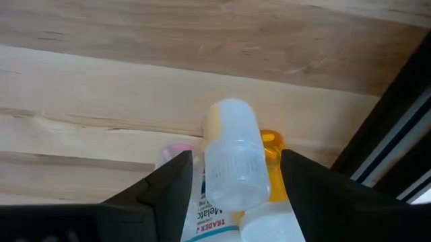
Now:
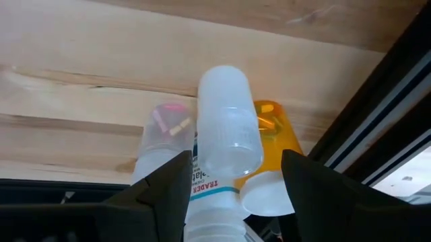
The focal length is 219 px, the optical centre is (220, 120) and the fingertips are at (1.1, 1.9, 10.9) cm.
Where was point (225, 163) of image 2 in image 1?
[232, 196]
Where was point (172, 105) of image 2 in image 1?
[180, 145]
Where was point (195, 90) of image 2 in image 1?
[202, 131]
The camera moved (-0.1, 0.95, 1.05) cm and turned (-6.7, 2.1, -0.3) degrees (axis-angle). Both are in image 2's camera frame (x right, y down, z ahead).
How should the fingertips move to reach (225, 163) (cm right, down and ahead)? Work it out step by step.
Same point in image 1: (232, 196)
Lens distortion: small
Corrected for the turn = (232, 196) rotated by (6.7, -2.1, 0.3) degrees = (223, 168)
Shift in y = 168 - 163 = 5 px, too small to triangulate
Depth by eye ≈ 10.0 cm
Right of the camera = (x - centre x) × depth / focal length = (225 - 220) × 10.0 / 219 = 0.2 cm
Down from the camera = (y - centre y) × depth / focal length = (163 - 120) × 10.0 / 219 = 2.0 cm
From the fingertips = (right, down, depth) - fingertips = (0.2, 2.0, 10.0) - (1.1, 1.9, 10.9) = (-0.9, 0.1, -0.9) cm
Between the fingers? yes
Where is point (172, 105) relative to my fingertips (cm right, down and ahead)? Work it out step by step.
Same point in image 1: (180, 145)
Lens distortion: small
Corrected for the turn = (180, 145) rotated by (6.7, -2.1, 0.3) degrees = (172, 119)
Shift in y = 119 - 105 = 14 px
Pixels from centre = 119 - 120 = -1 px
Depth = (focal length × move down - pixels from centre × move ahead) / shift = (219 × 0.95 - (-1) × 1.05) / 14 = (208.05 - (-1.05)) / 14 = 209.1 / 14 = 14.9 cm
Right of the camera = (x - centre x) × depth / focal length = (172 - 220) × 14.9 / 219 = -3.3 cm
Down from the camera = (y - centre y) × depth / focal length = (105 - 120) × 14.9 / 219 = -1.0 cm
From the fingertips = (right, down, depth) - fingertips = (-3.3, -1.0, 14.9) - (1.1, 1.9, 10.9) = (-4.4, -2.9, 4.0) cm
Between the fingers? no
